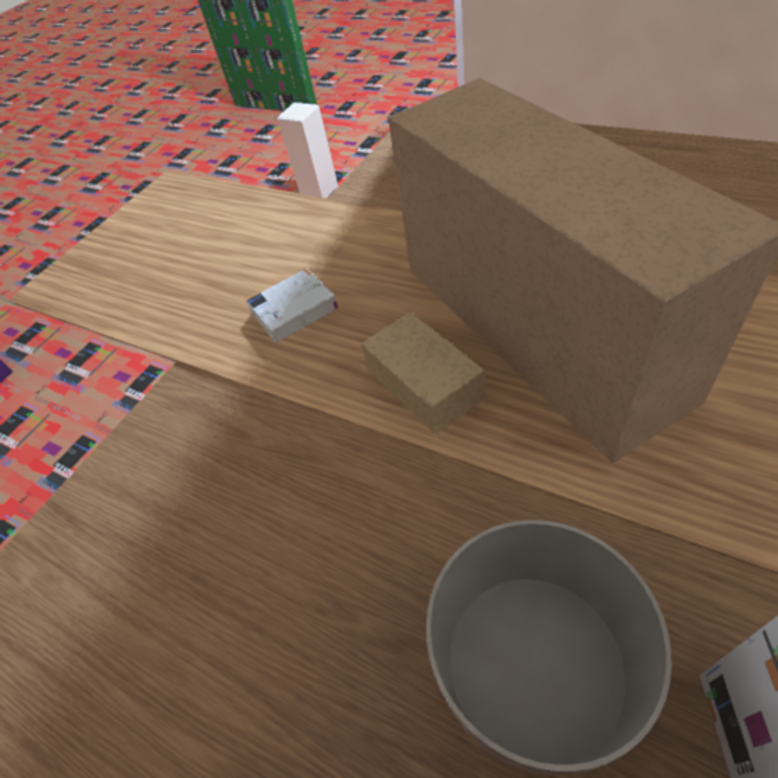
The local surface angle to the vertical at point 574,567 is 5°.
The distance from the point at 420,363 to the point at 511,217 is 10 cm.
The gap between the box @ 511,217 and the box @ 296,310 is 6 cm.
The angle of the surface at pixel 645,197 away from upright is 90°.
